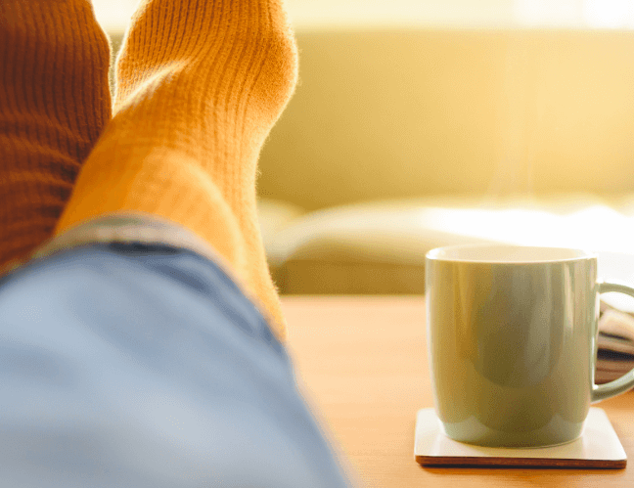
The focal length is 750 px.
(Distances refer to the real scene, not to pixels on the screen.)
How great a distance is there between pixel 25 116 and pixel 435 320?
40 cm

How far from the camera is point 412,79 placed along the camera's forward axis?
153cm

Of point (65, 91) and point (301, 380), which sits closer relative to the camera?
point (301, 380)

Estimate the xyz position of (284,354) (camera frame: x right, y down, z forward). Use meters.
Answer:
(-0.01, 0.04, 0.28)

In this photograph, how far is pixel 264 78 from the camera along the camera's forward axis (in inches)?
25.6

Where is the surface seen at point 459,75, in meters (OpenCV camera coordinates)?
(0.30, -0.35, 1.53)

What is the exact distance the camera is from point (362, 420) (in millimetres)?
427

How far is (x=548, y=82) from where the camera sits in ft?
4.90

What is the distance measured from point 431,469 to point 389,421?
0.07 metres

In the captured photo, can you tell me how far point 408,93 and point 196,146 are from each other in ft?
3.77

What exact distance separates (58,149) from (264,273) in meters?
0.21

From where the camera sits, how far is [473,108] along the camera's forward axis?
59.6 inches

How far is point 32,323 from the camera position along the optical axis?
0.69ft

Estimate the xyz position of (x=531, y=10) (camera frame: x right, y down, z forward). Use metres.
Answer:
(0.78, -0.85, 2.63)

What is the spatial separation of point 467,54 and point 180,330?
1.41 m

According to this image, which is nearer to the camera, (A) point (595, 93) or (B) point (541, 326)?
(B) point (541, 326)

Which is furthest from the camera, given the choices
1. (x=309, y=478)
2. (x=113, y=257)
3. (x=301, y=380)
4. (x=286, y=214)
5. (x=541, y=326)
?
(x=286, y=214)

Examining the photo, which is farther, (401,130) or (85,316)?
(401,130)

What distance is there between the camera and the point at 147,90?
1.66 feet

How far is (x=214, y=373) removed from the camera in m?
0.23

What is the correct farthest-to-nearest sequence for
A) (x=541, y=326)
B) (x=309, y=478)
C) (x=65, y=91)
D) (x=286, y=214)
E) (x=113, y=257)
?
(x=286, y=214), (x=65, y=91), (x=541, y=326), (x=113, y=257), (x=309, y=478)

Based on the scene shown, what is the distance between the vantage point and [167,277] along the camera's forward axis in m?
0.26

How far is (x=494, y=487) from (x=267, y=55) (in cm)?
46
